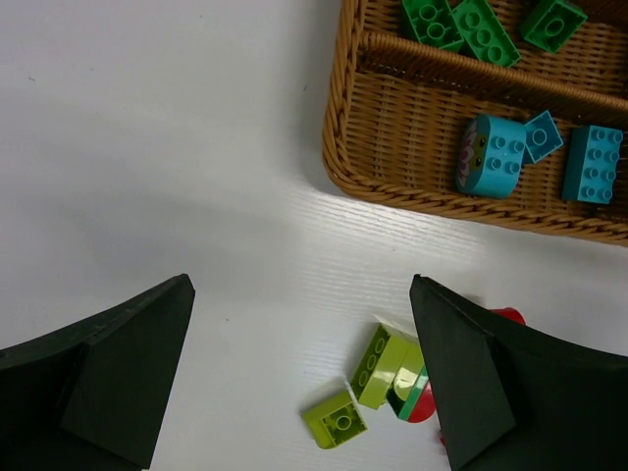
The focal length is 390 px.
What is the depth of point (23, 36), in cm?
27.4
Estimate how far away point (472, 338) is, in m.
0.09
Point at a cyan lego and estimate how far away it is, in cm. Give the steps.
Location: (594, 152)
Endpoints: (585, 201), (599, 127)
Size in the image = √((599 − 585)² + (201 − 127)²) = 75 px
True size ≈ 6.2 cm
Depth = focal length × true size ÷ size in the image = 390 × 6.2 ÷ 75 = 32.2 cm
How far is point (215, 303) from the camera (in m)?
0.32
